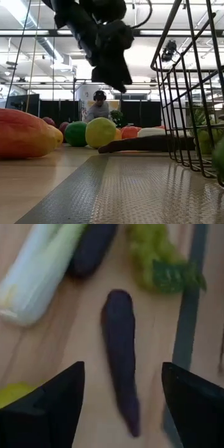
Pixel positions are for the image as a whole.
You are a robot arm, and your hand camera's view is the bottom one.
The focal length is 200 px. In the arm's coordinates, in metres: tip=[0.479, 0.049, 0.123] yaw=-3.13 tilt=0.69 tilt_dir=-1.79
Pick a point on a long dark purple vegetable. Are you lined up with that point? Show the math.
Long dark purple vegetable: pixel (119, 348)
Going straight down, the gripper lands at: (97, 389)
Error right in the image ≈ 0.020 m
Error up in the image ≈ 0.041 m
Image right, in the arm's axes = (cos(yaw), sin(yaw)) = (cos(-3.13), sin(-3.13)) = (-1.000, -0.012)
Image up, in the arm's axes = (-sin(yaw), cos(yaw)) = (0.012, -1.000)
Move = error right × image right + error up × image up = 0.020 × (-1.000, -0.012) + 0.041 × (0.012, -1.000) = (-0.020, -0.041) m
Target = tip + move = (0.479, 0.049) + (-0.020, -0.041) = (0.459, 0.008) m
Distance to move = √((-0.020)² + (-0.041)²) = 0.046 m
Lined up (within 0.02 m)? 0.046 ≥ 0.02, so no
